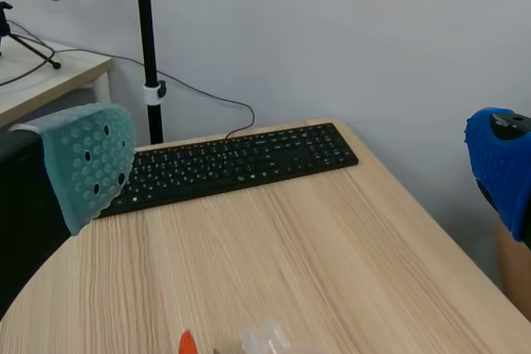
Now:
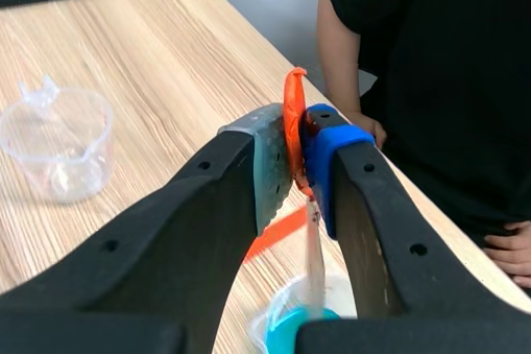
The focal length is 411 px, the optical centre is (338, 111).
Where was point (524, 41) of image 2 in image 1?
out of view
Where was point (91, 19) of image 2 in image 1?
[282, 212]
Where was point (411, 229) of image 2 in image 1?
on the gripper
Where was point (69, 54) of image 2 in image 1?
[265, 258]
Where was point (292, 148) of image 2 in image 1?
out of view
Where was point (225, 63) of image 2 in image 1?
[422, 278]
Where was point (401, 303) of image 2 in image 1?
on the gripper
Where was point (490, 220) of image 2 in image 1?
out of view
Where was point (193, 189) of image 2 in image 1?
on the gripper
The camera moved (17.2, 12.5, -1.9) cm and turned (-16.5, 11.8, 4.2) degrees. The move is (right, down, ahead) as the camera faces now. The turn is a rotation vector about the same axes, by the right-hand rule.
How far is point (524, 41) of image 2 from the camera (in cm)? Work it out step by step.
Same point in image 1: out of view, so can't triangulate
Estimated depth ~ 53.0 cm
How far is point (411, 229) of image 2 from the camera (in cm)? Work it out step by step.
Same point in image 1: it moves with the camera, so can't triangulate
Estimated depth ~ 7.0 cm
